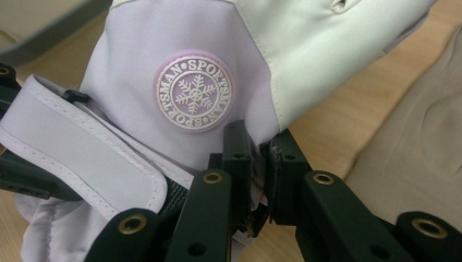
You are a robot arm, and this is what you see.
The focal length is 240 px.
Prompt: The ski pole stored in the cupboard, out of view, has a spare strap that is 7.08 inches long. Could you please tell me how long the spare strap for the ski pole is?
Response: The spare strap is 7.08 inches long.

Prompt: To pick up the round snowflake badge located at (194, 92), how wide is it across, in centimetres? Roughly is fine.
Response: 3 cm

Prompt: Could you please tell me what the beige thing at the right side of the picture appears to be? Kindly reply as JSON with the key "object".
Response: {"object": "beige cloth-like item"}

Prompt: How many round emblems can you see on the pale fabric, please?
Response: Just one

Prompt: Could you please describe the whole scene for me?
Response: A black gripper is holding a pale lavender and off-white fabric item, which looks like a padded glove with a strap and a round emblem. Behind it is a light brown, wood-like surface, with a beige cloth-like item on the right.

